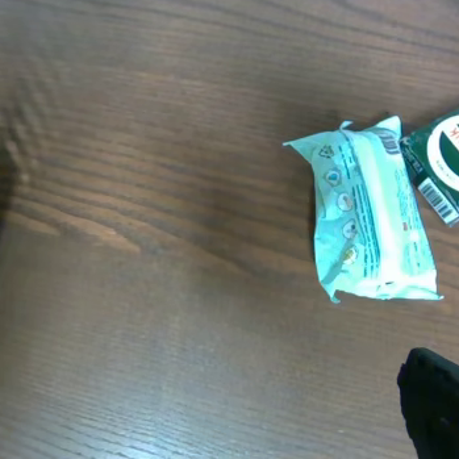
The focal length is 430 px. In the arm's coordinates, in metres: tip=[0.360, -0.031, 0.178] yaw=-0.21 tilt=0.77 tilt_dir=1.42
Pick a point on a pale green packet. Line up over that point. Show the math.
Pale green packet: at (371, 213)
Spot straight below the gripper: (205, 366)
Gap right in the image: about 0.101 m
Gap up in the image: about 0.088 m
Image right, in the arm's axes = (cos(yaw), sin(yaw)) = (cos(-0.21), sin(-0.21)) = (0.978, -0.208)
Image up, in the arm's axes = (-sin(yaw), cos(yaw)) = (0.208, 0.978)
Move = gap right * image right + gap up * image up = 0.101 * (0.978, -0.208) + 0.088 * (0.208, 0.978) = (0.117, 0.065) m
Goal = tip + move = (0.360, -0.031) + (0.117, 0.065) = (0.477, 0.034) m
Distance to move = sqrt(0.117^2 + 0.065^2) = 0.134 m
Already lined up (within 0.02 m)? 0.134 >= 0.02, so no
